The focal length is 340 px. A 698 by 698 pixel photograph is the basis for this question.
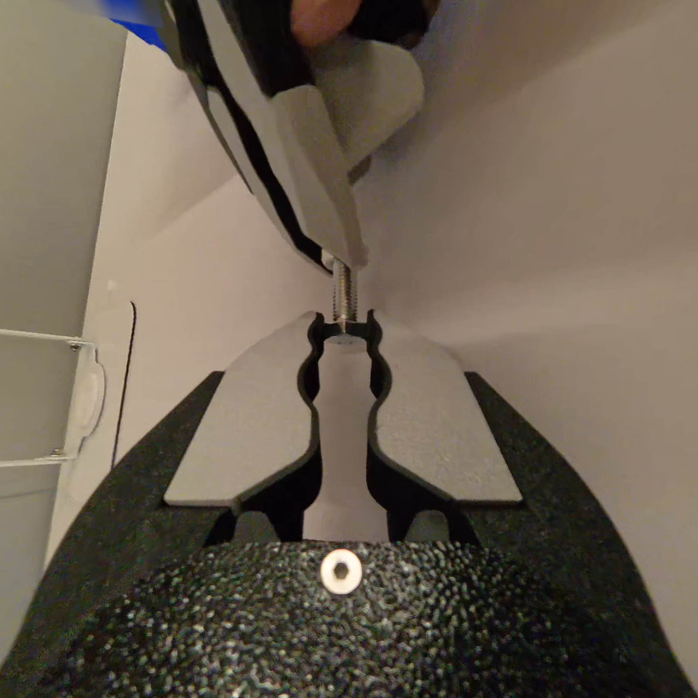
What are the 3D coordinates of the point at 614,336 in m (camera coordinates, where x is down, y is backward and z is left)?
(-0.004, -0.107, -0.084)

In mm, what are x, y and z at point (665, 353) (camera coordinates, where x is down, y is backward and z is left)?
(1, -100, -93)

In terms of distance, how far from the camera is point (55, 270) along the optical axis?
46.6 centimetres

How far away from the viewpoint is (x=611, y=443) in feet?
0.342

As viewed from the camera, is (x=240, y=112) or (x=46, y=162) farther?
(x=46, y=162)

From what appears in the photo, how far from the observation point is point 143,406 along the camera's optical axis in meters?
0.314

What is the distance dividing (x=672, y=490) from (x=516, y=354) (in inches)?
2.16

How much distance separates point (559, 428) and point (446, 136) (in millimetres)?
134

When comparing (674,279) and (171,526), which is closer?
(171,526)

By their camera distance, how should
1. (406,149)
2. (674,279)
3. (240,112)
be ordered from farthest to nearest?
1. (406,149)
2. (240,112)
3. (674,279)

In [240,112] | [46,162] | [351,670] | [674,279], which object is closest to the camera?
[351,670]

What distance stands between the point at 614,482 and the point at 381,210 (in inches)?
5.77

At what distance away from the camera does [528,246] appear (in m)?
0.127

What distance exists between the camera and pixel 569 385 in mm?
113

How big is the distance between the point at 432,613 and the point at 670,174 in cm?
13.9

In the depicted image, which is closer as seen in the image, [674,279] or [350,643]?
[350,643]

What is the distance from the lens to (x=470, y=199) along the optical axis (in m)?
0.144

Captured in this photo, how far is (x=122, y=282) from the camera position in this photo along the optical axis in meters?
0.402

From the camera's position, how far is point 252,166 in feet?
0.435

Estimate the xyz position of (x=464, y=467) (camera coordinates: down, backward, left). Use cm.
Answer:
(2.5, -7.1, -2.4)

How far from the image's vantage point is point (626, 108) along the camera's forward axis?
0.373 ft

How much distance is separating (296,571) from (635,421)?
0.350 ft
